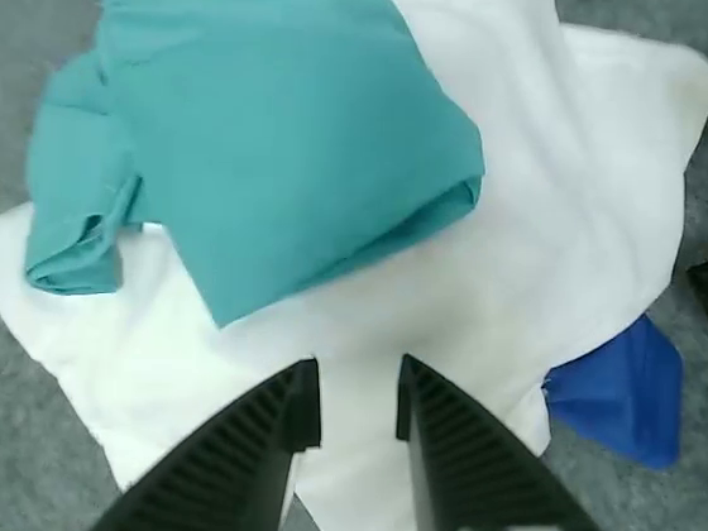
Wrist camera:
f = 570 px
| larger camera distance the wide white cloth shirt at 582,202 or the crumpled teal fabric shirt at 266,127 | the wide white cloth shirt |
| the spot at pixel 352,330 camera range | 20.6 cm |
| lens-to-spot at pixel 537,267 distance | 21.7 cm |
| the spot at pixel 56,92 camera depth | 24.2 cm |
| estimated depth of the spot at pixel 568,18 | 32.0 cm |
